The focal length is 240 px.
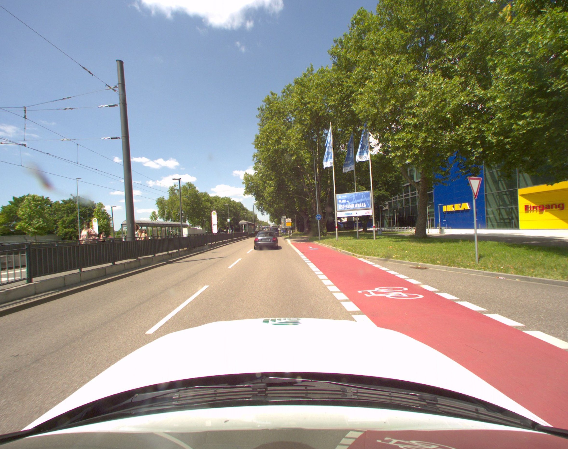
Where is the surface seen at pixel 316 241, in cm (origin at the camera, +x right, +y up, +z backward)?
(336, -175, -2443)

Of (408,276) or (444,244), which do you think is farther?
(444,244)

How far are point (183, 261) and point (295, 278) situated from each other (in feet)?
24.0

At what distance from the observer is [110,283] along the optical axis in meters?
6.96

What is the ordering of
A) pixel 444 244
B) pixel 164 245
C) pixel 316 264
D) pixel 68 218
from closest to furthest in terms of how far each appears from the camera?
pixel 316 264 → pixel 164 245 → pixel 444 244 → pixel 68 218

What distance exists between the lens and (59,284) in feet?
19.9

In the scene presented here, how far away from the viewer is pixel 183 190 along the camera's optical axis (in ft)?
254

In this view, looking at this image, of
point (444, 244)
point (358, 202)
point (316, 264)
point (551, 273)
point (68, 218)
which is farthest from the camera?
point (68, 218)

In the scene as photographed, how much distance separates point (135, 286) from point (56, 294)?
5.30ft

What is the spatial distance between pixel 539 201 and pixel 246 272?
37.6m

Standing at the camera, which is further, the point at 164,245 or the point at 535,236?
the point at 535,236

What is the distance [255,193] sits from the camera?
4997cm

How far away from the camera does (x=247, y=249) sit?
18.4 m

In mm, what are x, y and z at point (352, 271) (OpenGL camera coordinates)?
(2352, -1583, -8118)

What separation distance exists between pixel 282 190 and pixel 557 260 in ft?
86.4

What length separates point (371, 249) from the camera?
1337cm

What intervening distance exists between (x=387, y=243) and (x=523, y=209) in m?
27.8

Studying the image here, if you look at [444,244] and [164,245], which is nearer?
[164,245]

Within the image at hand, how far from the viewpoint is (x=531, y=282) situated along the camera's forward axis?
619 centimetres

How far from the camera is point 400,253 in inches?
433

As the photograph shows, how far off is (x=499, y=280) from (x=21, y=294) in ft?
38.6

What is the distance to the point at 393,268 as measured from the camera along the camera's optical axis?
851cm

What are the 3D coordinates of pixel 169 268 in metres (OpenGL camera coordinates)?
(-4.71, -1.80, -9.49)
